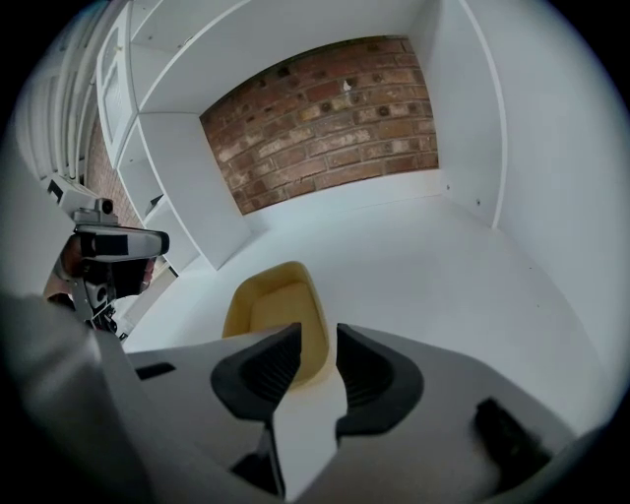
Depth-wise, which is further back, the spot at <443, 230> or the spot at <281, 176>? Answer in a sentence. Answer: The spot at <281, 176> is farther.
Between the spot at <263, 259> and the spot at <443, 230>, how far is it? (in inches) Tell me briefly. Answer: Roughly 16.2 inches in a straight line.
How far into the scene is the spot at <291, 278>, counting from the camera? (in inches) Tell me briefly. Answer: Roughly 9.3 inches from the viewpoint.
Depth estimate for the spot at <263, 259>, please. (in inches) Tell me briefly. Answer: About 14.4 inches from the camera.
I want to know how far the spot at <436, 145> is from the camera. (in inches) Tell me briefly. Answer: Around 14.1 inches.
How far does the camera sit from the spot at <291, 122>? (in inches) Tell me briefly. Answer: About 15.7 inches from the camera.
